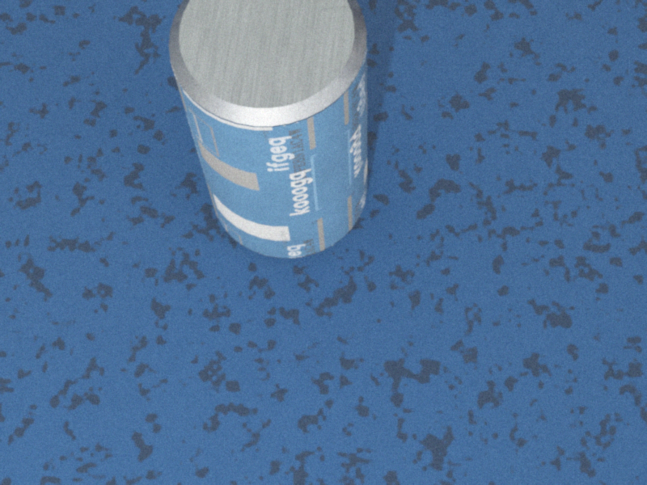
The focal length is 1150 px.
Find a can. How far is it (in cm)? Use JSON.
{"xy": [277, 116], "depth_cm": 37.0}
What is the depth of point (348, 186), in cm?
44.0
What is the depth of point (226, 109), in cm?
37.1
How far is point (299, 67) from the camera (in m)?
0.374
